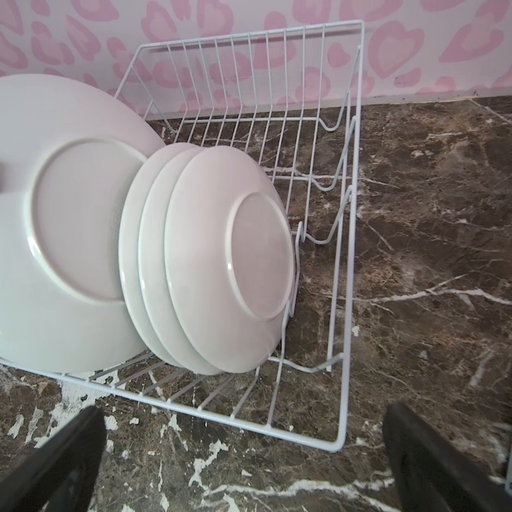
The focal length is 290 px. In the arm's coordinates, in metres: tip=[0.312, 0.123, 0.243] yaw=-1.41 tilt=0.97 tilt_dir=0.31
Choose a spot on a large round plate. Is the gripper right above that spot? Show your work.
Large round plate: at (11, 248)
Spot straight below the gripper: (287, 419)
Offset right in the picture ≈ -0.128 m
Offset up in the picture ≈ 0.079 m
Picture right, in the arm's axes = (cos(yaw), sin(yaw)) = (cos(-1.41), sin(-1.41)) = (0.160, -0.987)
Picture up, in the arm's axes = (-sin(yaw), cos(yaw)) = (0.987, 0.160)
Move = offset right × picture right + offset up × picture up = -0.128 × (0.160, -0.987) + 0.079 × (0.987, 0.160) = (0.057, 0.139) m
New position = tip + move = (0.312, 0.123) + (0.057, 0.139) = (0.369, 0.262) m
Distance to move = √(0.057² + 0.139²) = 0.150 m
Lined up (within 0.02 m)? 0.150 ≥ 0.02, so no
